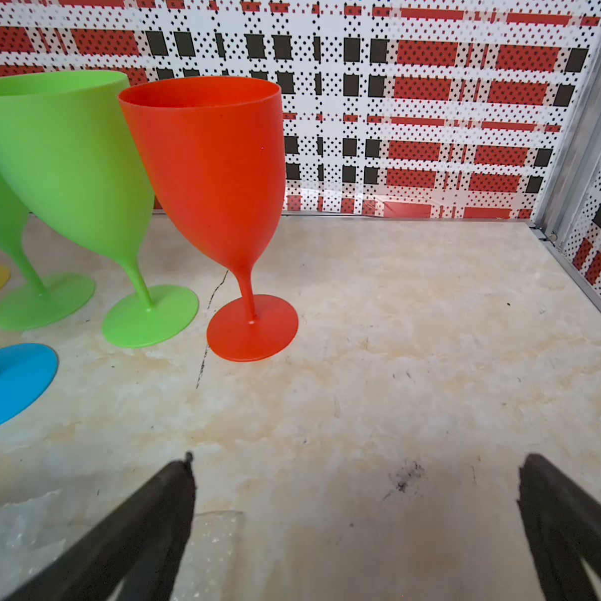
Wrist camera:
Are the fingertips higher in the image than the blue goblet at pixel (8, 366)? No.
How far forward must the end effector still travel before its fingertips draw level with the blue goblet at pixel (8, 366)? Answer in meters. 0.135 meters.
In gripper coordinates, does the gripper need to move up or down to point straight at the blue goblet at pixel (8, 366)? Down.
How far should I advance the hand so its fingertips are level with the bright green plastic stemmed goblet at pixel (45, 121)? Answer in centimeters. 12.6 centimeters.
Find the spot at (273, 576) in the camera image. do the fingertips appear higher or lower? Higher.
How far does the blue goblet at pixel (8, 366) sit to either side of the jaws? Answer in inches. Left by 10.0 inches.
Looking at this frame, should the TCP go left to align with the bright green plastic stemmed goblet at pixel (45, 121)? Yes.
